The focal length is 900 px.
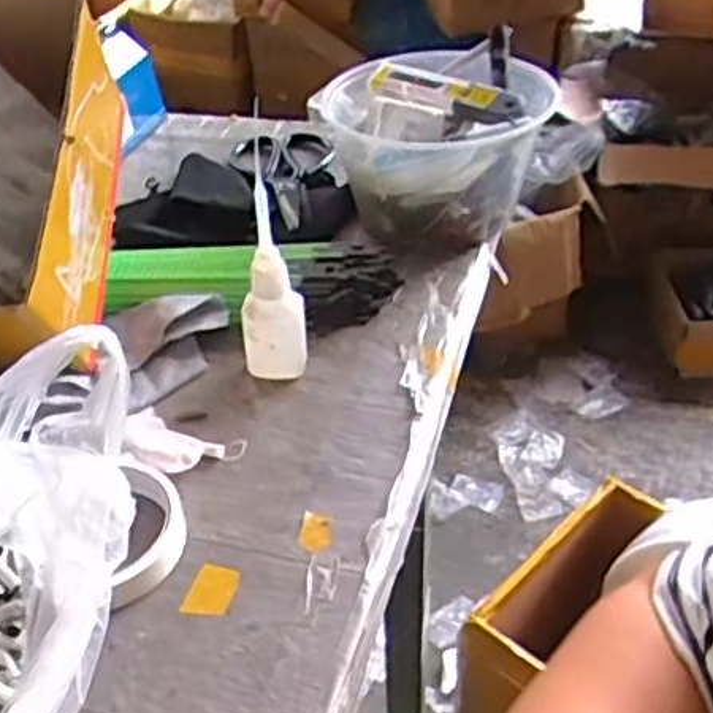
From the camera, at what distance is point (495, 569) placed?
1299 millimetres

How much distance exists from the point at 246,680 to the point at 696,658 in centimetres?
18.4

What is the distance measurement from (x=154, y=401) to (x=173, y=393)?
0.01 m

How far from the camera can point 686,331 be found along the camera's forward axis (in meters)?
1.42

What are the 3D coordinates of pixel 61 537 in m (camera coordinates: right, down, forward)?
(-0.127, 0.078, 0.376)

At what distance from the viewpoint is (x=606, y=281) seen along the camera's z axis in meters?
1.49

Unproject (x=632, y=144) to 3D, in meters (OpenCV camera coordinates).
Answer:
(0.418, -0.319, 1.408)

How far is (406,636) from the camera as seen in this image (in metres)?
0.80

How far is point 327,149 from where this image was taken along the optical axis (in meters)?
0.74

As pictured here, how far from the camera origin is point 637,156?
140.1 cm

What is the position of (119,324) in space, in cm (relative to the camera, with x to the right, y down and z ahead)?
(-15.3, -2.1, 57.6)

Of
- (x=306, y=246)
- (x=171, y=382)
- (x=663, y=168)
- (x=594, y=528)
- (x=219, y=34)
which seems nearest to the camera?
(x=171, y=382)

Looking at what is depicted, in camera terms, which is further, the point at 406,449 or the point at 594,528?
the point at 594,528

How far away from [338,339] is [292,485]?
0.411 ft

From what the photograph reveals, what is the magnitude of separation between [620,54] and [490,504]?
702mm

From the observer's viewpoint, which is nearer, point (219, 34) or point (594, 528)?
point (594, 528)

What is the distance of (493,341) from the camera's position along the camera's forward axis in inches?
59.16

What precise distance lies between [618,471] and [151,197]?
0.93m

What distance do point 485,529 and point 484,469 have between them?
10.7cm

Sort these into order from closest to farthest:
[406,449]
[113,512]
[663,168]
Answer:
[113,512] → [406,449] → [663,168]

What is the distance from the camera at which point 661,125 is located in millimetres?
1452

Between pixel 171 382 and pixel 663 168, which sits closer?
pixel 171 382

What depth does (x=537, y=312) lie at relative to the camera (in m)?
1.45
